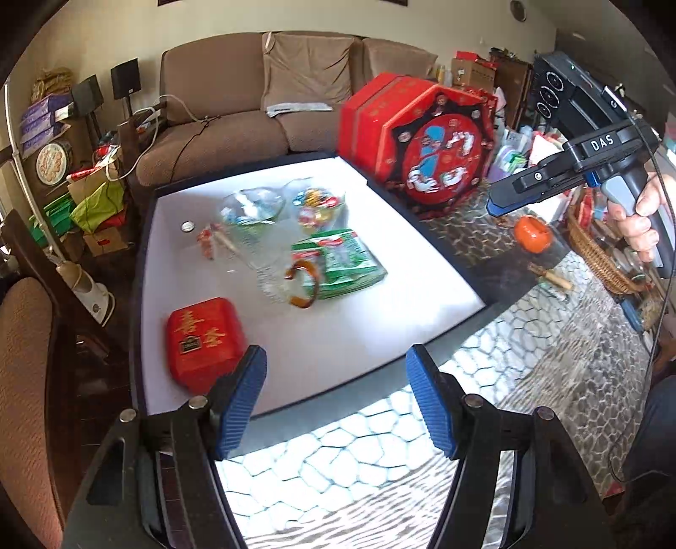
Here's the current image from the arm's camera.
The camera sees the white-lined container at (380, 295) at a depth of 33.2 cm.
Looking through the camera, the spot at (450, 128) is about 32.9 cm away.
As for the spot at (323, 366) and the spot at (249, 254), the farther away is the spot at (249, 254).
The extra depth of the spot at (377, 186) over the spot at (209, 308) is 7.3 cm.
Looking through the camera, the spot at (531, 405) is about 23.4 cm away.
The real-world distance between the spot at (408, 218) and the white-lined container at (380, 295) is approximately 10.8 cm.
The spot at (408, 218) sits 27.1 cm from the camera.
